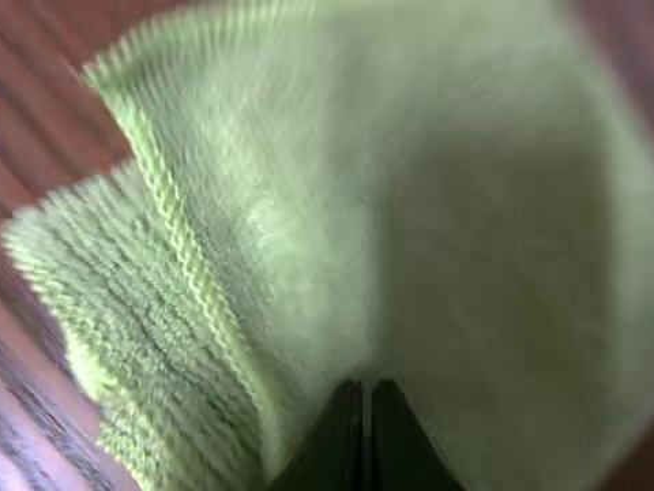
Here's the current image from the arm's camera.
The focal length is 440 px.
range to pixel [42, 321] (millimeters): 111
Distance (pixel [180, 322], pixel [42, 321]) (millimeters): 33
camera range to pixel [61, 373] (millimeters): 110
